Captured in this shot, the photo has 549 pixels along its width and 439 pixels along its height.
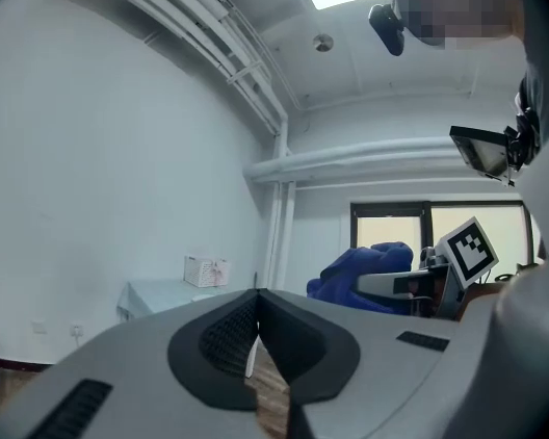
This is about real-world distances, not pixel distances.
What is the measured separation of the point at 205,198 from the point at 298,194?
3.753 ft

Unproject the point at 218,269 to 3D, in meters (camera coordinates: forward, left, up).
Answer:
(1.176, 0.438, -0.408)

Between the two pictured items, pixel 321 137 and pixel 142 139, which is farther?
pixel 321 137

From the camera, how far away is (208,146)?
1.363 metres

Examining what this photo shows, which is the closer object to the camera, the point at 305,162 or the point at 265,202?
the point at 305,162

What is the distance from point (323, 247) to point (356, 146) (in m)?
1.068

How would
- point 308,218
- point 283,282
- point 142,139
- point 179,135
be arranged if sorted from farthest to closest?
1. point 308,218
2. point 283,282
3. point 179,135
4. point 142,139

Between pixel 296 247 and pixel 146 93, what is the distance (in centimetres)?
210.0

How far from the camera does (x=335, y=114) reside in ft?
5.920

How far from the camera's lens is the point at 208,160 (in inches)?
54.30

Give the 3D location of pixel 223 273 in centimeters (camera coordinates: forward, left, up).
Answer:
(122.0, 41.8, -44.8)

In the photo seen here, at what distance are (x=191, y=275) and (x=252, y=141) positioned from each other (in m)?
1.775

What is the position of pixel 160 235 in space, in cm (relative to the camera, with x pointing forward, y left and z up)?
(100.6, 85.4, -13.0)

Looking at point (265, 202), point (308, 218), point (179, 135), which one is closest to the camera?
point (179, 135)

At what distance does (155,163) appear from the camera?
3.087 ft

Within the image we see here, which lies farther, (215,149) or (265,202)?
(265,202)

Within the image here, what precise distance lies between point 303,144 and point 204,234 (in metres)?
1.618

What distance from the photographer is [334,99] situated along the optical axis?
1848 millimetres

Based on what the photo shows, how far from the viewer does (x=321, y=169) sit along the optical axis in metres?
1.557

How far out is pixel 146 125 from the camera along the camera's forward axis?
830mm

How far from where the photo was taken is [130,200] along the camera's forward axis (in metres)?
0.803

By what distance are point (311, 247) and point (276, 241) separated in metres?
0.407

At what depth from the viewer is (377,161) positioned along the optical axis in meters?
1.271
